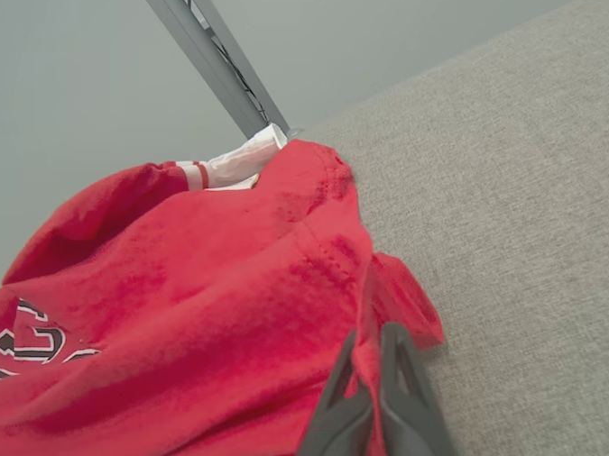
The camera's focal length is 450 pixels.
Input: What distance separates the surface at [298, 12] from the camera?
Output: 23.1 inches.
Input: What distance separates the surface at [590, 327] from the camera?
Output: 4.9 inches.
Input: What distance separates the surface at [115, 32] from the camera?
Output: 24.3 inches.
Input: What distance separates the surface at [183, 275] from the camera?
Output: 8.3 inches.
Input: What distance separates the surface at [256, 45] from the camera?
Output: 24.2 inches.
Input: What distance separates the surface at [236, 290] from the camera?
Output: 5.6 inches.
